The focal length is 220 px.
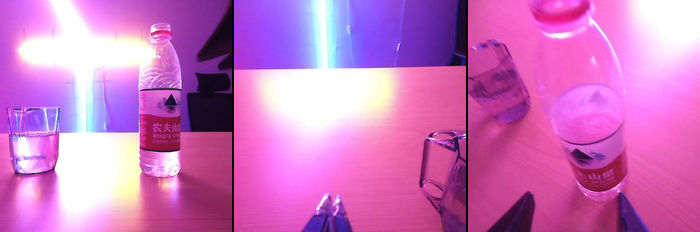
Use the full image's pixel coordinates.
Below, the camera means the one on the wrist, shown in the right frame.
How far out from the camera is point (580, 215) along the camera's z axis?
25.2cm

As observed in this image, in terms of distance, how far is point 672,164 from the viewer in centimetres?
27.0

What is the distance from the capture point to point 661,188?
0.833 ft

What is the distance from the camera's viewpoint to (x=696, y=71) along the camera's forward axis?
0.367 metres

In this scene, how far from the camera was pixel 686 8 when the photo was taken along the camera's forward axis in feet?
1.660

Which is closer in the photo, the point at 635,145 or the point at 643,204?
the point at 643,204

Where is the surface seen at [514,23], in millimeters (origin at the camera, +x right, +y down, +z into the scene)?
(-187, -252, 610)

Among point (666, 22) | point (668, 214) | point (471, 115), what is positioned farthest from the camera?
point (666, 22)

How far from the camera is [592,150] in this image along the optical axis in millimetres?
165

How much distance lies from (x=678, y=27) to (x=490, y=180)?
0.458 metres

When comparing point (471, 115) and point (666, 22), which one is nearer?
point (471, 115)

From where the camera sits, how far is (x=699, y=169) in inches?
10.24

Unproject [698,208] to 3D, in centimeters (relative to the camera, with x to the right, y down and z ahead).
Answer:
(12.4, 10.1, 23.3)

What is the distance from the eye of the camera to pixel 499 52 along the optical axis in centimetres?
33.2

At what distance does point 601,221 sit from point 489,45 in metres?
0.286

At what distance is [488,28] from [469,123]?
34.7cm

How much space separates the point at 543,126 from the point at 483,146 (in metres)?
0.093
